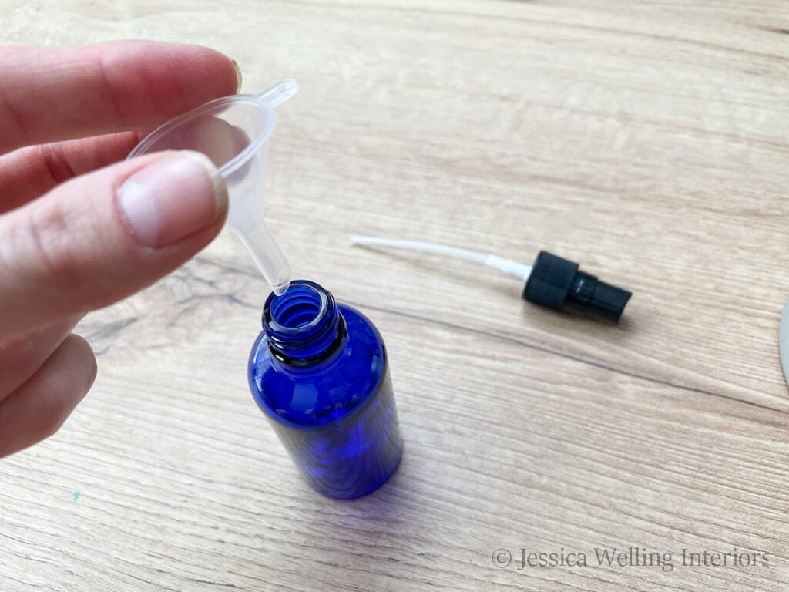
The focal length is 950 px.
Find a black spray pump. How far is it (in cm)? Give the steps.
Location: (537, 278)
Edges: (353, 236), (625, 302)
Size in the image = sqrt((625 - 353)**2 + (302 - 236)**2) = 280 px
Physical size ~ 9.3 cm
Depth = focal length * physical size / size in the image = 950 * 9.3 / 280 = 31.6 cm
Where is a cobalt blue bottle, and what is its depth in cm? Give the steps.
Location: (327, 391)
Edges: (290, 284), (364, 493)
Size in the image = sqrt((364 - 290)**2 + (493 - 284)**2) = 222 px
Physical size ~ 6.2 cm
Depth = focal length * physical size / size in the image = 950 * 6.2 / 222 = 26.5 cm
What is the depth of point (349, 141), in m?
0.360
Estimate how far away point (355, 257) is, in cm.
33.5
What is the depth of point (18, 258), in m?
0.206
